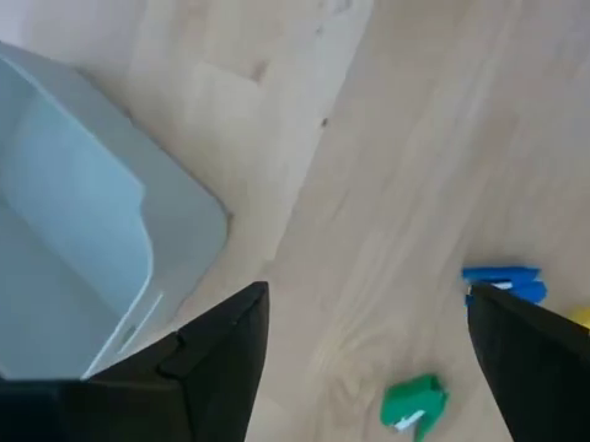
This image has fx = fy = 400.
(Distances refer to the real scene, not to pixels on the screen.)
distance the spot at pixel <323, 335> to the spot at pixel <60, 244>: 20.9 cm
farther from camera (the spot at pixel <37, 264> vs the spot at pixel <102, 130>): the spot at pixel <37, 264>
farther object (the spot at pixel <60, 244> | the spot at pixel <323, 335>): the spot at pixel <60, 244>
the spot at pixel <243, 418> depth (from camera): 8.7 cm
the spot at pixel <81, 139> distance to camera: 29.7 cm
camera range to the spot at pixel <157, 233>: 19.2 cm
distance the spot at pixel <37, 264> to the spot at pixel <243, 418>: 26.2 cm
3D dist the spot at pixel <157, 233> to the spot at pixel <102, 130>: 7.0 cm
